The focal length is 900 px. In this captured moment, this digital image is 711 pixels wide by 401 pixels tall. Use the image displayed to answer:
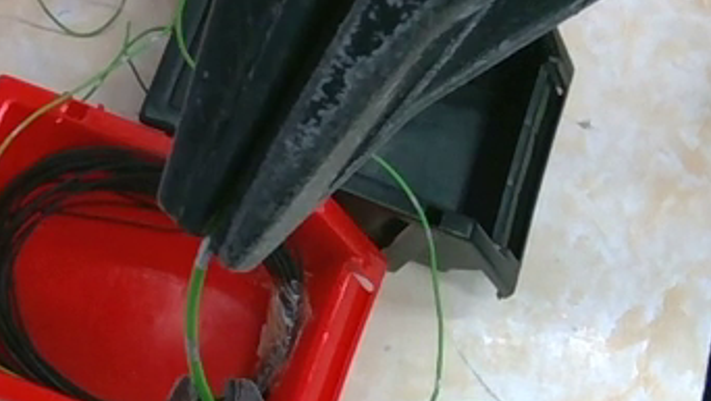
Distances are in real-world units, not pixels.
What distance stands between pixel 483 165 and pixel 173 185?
0.366 m

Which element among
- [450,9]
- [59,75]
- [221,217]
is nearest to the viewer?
[450,9]

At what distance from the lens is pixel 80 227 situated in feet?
1.327

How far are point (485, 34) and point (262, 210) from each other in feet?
0.115

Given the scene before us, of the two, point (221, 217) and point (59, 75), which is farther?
point (59, 75)

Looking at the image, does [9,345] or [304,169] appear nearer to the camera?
[304,169]

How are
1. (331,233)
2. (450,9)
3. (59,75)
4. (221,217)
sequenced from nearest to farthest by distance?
1. (450,9)
2. (221,217)
3. (331,233)
4. (59,75)

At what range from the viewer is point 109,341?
39.5 centimetres

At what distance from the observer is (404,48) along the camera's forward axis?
7.9 centimetres

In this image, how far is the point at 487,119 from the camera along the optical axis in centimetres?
46.9

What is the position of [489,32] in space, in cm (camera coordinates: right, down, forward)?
(1.5, -1.9, 10.9)

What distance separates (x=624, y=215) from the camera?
480mm

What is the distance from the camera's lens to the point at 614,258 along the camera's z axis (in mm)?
471

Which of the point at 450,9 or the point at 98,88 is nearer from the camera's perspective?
the point at 450,9

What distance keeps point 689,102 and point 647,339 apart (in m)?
0.131

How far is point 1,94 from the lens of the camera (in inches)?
13.47

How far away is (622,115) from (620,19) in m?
0.055

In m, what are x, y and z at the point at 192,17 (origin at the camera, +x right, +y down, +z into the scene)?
(-0.069, -0.076, 0.377)

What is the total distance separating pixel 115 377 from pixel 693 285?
0.951ft

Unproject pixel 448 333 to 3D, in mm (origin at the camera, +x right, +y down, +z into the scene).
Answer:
(43, 64, 439)

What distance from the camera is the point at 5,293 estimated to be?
1.232ft

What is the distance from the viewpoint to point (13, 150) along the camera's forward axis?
13.82 inches
